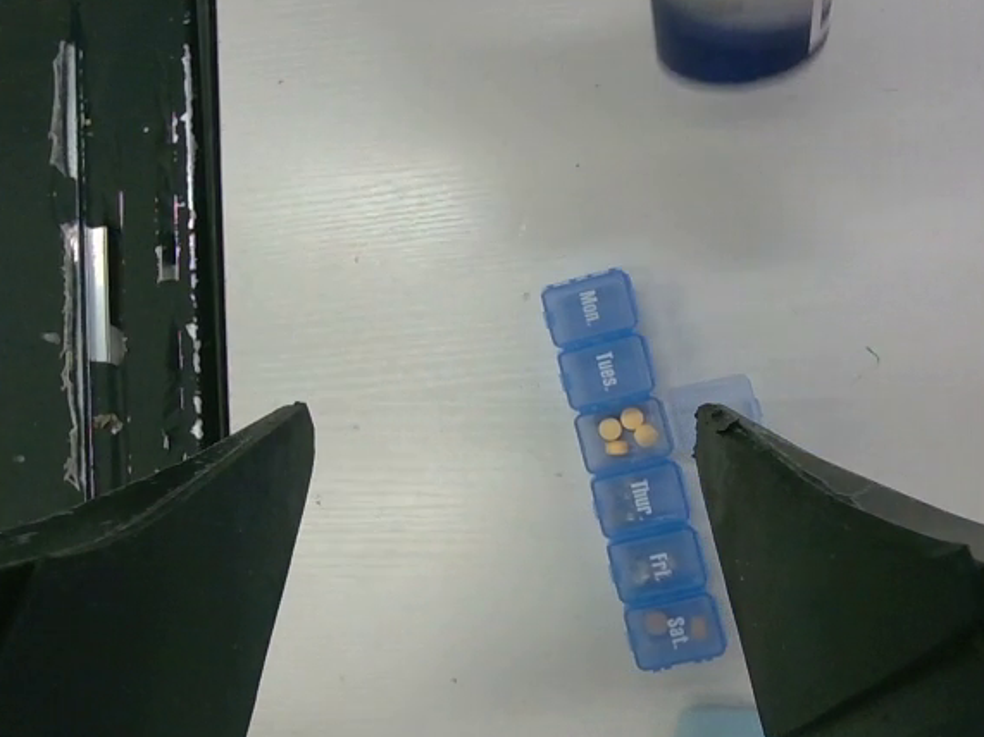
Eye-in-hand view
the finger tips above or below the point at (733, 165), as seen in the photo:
Below.
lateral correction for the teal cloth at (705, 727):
Right.
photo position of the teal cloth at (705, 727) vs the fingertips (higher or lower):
Lower.
